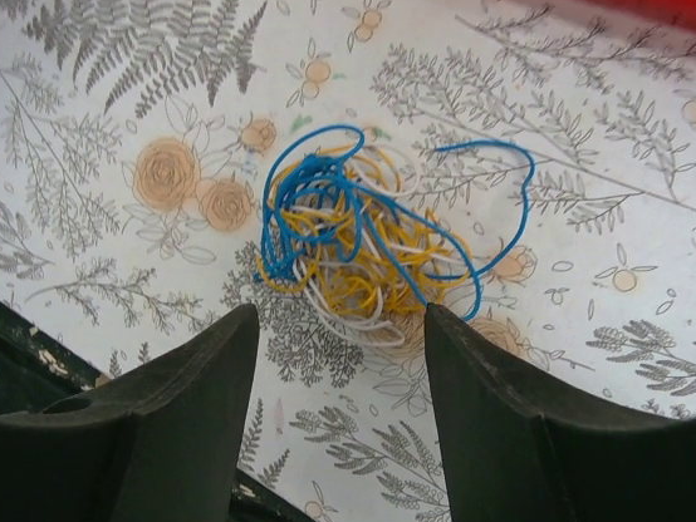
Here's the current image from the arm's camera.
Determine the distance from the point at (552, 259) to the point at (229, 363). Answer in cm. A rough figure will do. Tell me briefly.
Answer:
16 cm or so.
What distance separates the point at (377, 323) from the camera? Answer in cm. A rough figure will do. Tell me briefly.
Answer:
Estimated at 23 cm.
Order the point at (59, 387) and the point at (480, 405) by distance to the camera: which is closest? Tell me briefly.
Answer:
The point at (480, 405), I think.
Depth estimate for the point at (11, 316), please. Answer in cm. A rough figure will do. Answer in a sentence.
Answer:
The depth is 29 cm.
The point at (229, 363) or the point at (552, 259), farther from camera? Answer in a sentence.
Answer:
The point at (552, 259) is the more distant one.
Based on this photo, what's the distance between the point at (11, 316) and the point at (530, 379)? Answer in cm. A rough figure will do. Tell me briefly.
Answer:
About 31 cm, straight-line.
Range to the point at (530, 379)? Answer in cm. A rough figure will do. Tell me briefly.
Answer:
Approximately 9 cm.
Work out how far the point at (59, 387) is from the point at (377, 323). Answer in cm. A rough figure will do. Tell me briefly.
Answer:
~19 cm
